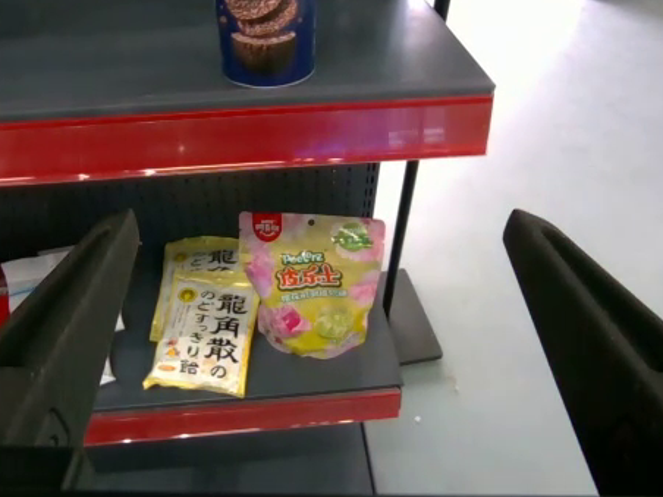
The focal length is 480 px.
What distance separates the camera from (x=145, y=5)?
1.457 feet

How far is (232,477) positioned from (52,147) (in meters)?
0.802

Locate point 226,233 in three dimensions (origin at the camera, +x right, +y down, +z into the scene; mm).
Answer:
(-179, -25, 813)

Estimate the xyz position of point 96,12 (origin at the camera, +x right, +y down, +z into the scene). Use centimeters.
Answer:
(-22.0, -22.2, 43.0)

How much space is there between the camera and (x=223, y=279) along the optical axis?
0.726 m

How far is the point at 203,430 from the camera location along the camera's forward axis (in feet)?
2.065

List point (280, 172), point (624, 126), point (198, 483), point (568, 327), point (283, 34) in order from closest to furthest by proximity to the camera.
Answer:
point (568, 327)
point (283, 34)
point (280, 172)
point (198, 483)
point (624, 126)

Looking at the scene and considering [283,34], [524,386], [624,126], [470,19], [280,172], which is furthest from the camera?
[470,19]

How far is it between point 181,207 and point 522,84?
1960 mm

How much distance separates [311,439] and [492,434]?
1.514 feet

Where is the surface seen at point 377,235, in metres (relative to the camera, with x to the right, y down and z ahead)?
(0.053, -0.015, 0.576)

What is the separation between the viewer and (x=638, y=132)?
2076 millimetres

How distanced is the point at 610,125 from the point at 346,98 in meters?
2.140

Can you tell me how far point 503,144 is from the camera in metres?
1.955

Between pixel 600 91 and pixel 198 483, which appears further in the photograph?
pixel 600 91

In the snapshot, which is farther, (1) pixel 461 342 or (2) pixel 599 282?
(1) pixel 461 342

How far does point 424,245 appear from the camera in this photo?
5.157ft

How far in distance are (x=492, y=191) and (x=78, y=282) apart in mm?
1798

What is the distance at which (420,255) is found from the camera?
1.541 meters

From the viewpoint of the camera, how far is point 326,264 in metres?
0.586

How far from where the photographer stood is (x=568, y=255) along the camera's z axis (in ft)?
0.377

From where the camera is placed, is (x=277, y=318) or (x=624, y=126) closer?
(x=277, y=318)

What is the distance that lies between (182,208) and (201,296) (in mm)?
158
